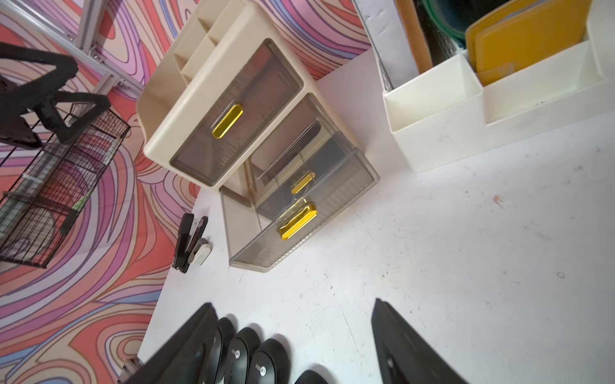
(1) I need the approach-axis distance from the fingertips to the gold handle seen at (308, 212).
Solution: about 14.0 cm
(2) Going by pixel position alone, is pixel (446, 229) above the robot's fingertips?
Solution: yes
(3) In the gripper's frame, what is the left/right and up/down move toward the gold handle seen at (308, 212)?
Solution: right 1.0 cm / down 3.7 cm
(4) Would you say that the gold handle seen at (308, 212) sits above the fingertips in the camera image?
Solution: yes
